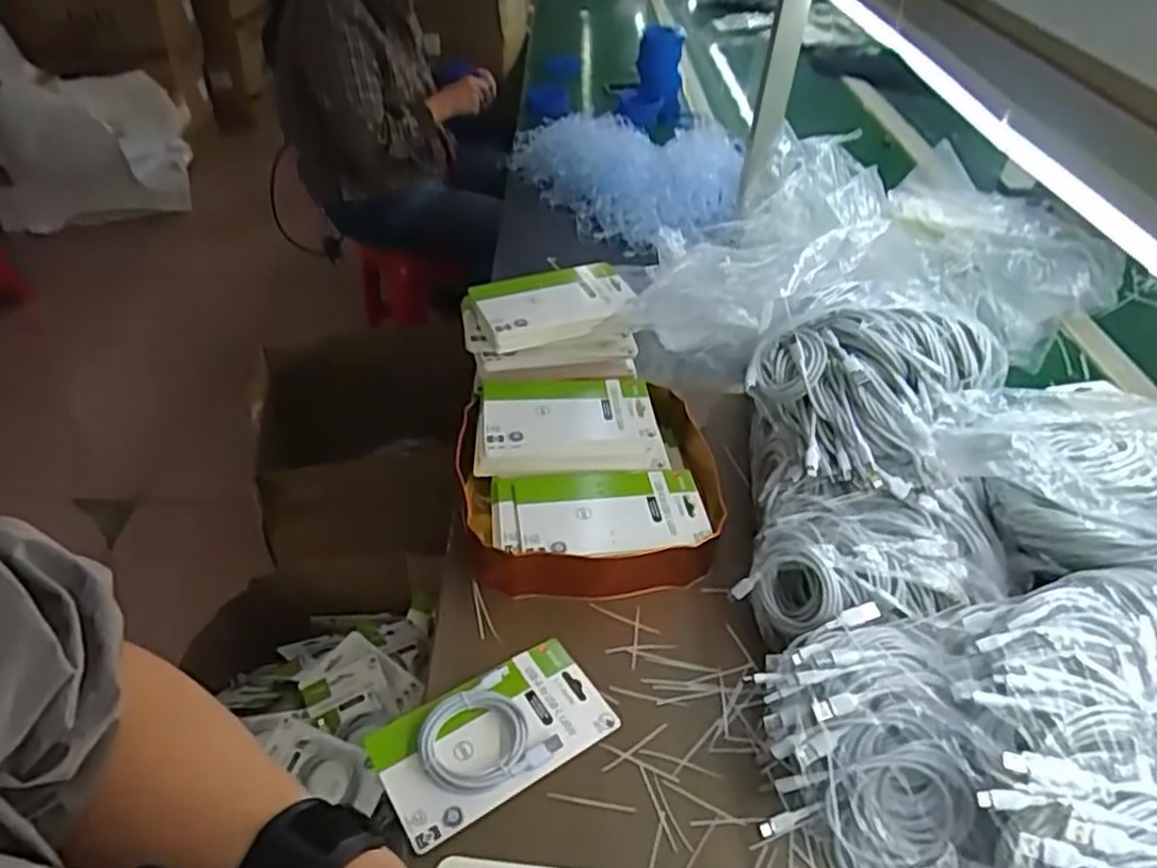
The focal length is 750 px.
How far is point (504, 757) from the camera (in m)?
0.590
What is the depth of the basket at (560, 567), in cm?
80.1
